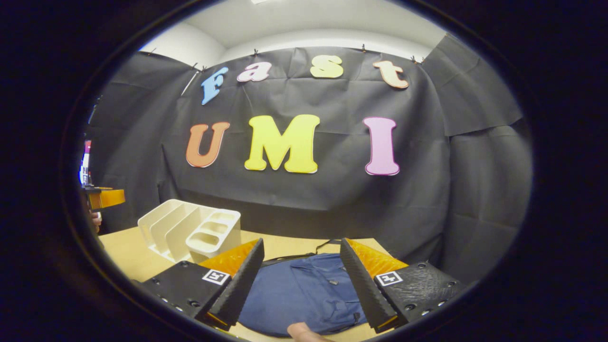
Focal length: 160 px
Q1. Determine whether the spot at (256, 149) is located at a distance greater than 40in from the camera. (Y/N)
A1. N

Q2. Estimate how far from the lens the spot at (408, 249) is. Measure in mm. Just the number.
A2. 614

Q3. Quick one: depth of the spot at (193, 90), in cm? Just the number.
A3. 67.1

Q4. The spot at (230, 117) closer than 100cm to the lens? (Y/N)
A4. Y

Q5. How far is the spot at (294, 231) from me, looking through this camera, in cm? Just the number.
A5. 71.7

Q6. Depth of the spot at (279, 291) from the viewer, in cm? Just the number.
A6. 29.5

